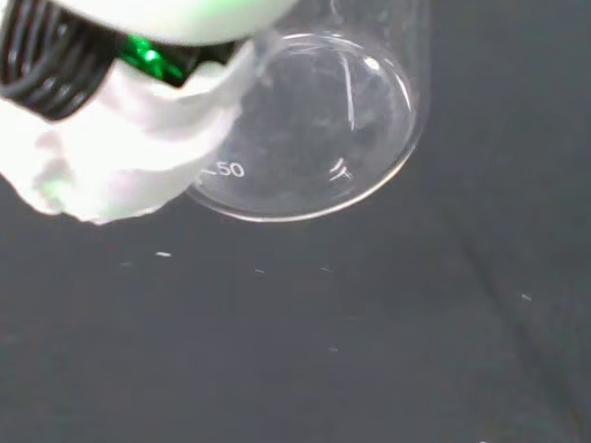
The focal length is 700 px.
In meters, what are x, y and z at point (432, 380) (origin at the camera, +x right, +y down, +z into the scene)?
(0.053, 0.061, 0.271)

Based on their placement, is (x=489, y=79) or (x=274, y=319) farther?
(x=489, y=79)

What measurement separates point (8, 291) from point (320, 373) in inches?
5.67

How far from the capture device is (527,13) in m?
0.47

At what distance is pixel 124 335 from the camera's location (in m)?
0.29

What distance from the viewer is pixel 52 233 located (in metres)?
0.34

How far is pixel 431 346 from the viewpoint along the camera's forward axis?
0.924 ft

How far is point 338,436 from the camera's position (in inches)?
10.09

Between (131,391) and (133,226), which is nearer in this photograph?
(131,391)

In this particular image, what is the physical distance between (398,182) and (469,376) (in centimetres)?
11.5

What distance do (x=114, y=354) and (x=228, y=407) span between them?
5.4cm

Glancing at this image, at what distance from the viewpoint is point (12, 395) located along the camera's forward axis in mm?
275

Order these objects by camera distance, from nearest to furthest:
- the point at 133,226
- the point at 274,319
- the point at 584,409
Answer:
the point at 584,409, the point at 274,319, the point at 133,226

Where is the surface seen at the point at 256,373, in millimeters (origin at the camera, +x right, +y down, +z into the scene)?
(-15, 60, 276)

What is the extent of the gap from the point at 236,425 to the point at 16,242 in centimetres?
14.7

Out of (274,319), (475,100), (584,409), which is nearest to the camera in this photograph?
(584,409)

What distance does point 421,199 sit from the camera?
1.124ft

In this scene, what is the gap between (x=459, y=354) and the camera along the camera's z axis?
27.8cm

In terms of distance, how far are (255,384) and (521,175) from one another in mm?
174

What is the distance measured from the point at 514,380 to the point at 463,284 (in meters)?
0.05

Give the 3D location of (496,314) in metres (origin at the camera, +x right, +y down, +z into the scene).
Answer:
(0.083, 0.039, 0.291)

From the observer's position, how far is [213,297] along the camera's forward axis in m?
0.30

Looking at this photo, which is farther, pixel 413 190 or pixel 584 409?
pixel 413 190
